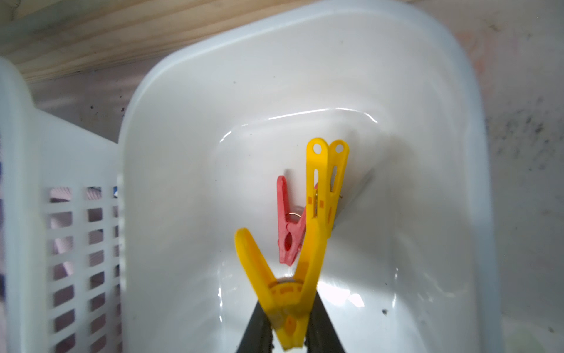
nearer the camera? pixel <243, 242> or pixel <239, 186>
pixel <243, 242>

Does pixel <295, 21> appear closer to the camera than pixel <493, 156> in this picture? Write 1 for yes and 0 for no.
1

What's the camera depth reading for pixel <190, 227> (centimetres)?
around 14.6 centimetres

